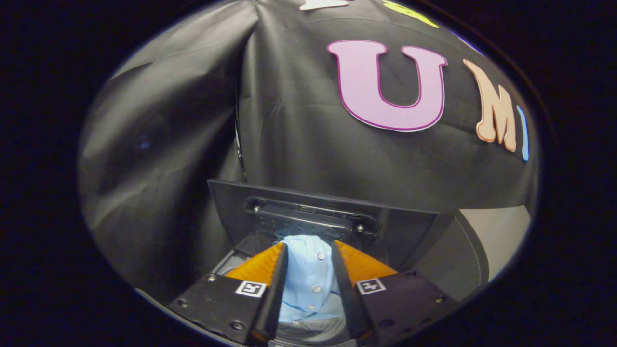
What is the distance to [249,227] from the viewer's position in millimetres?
238

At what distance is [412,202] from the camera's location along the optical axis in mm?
382

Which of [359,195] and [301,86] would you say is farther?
[359,195]

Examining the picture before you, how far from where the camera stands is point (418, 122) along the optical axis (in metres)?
0.29

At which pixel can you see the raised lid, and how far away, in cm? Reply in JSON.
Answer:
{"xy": [409, 226], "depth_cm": 16.4}

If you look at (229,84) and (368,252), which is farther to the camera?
(229,84)

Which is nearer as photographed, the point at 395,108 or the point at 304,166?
the point at 395,108

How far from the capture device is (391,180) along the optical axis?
0.38 meters

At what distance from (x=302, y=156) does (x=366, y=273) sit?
373 millimetres

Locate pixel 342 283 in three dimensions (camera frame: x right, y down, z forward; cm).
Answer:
(1.9, 7.3, 7.5)

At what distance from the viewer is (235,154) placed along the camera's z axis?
409 millimetres

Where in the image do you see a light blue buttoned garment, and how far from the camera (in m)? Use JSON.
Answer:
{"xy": [308, 274], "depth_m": 0.112}

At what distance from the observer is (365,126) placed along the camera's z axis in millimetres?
349

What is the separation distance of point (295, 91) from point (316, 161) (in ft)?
0.73

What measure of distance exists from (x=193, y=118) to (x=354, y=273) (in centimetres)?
42.4

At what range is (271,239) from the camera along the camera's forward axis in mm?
213

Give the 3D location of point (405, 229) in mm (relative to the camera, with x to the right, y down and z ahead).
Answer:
(118, 72, 167)

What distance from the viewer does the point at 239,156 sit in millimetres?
415

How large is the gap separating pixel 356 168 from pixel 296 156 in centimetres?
16.6
